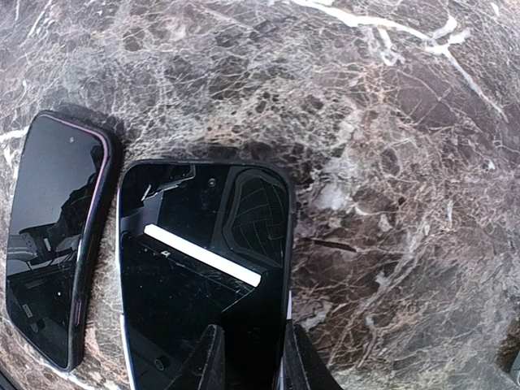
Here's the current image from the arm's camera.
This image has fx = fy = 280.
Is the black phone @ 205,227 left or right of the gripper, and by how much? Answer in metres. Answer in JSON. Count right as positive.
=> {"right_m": -0.017}
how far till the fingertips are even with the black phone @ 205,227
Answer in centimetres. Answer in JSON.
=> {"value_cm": 2.2}
